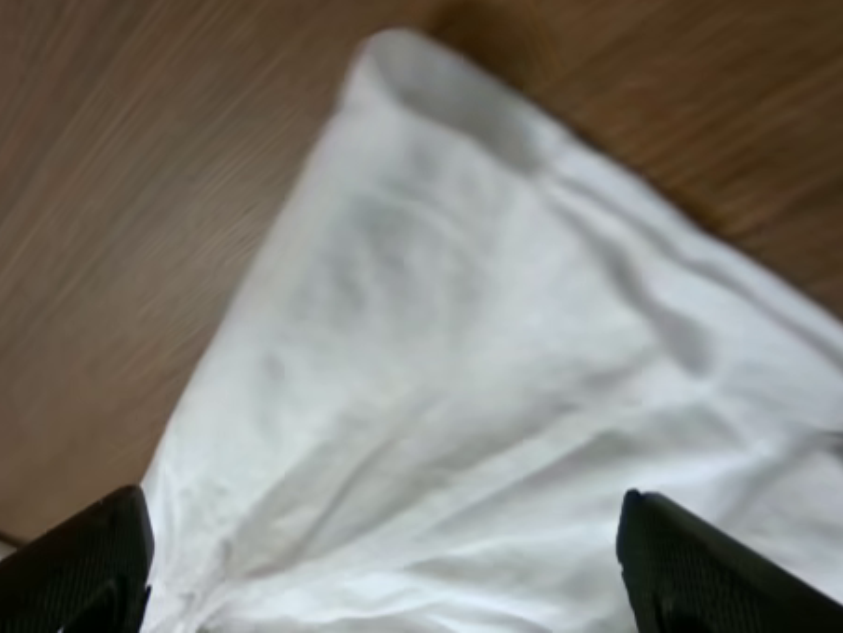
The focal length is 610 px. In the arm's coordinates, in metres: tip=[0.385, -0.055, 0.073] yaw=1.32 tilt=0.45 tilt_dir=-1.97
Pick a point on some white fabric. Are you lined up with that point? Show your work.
White fabric: pixel (501, 354)
Where the gripper would land: (531, 327)
Error right in the picture ≈ -0.007 m
Error up in the picture ≈ -0.011 m
Picture right, in the arm's axes = (cos(yaw), sin(yaw)) = (cos(1.32), sin(1.32)) = (0.248, 0.969)
Picture up, in the arm's axes = (-sin(yaw), cos(yaw)) = (-0.969, 0.248)
Move = error right · picture right + error up · picture up = -0.007 · (0.248, 0.969) + (-0.011) · (-0.969, 0.248) = (0.009, -0.010) m
Target = tip + move = (0.385, -0.055) + (0.009, -0.010) = (0.394, -0.065) m
Distance to move = √(0.009² + (-0.010)²) = 0.013 m
Lined up (within 0.02 m)? 0.013 < 0.02, so yes
